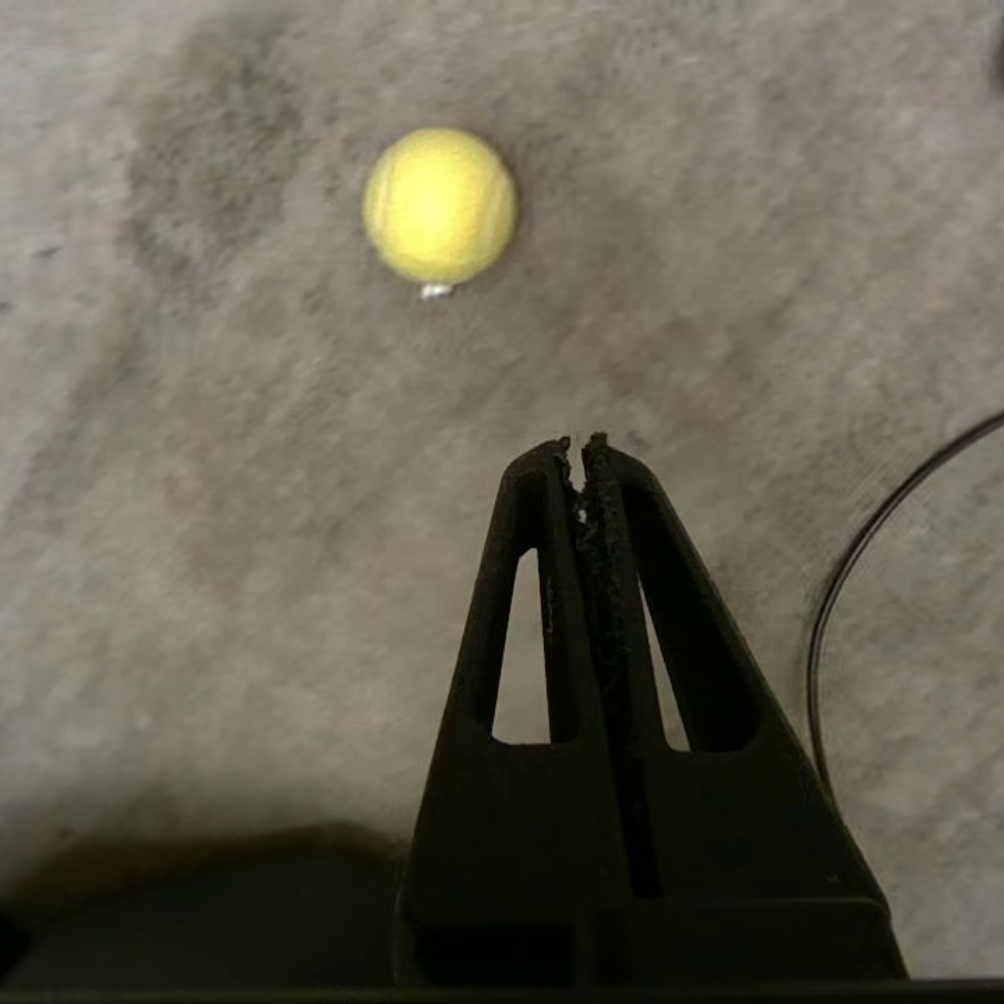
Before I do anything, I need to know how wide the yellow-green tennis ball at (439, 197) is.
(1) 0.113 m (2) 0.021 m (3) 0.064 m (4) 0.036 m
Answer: (3)
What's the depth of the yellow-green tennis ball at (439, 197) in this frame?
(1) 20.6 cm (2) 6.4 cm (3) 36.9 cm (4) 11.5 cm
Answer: (3)
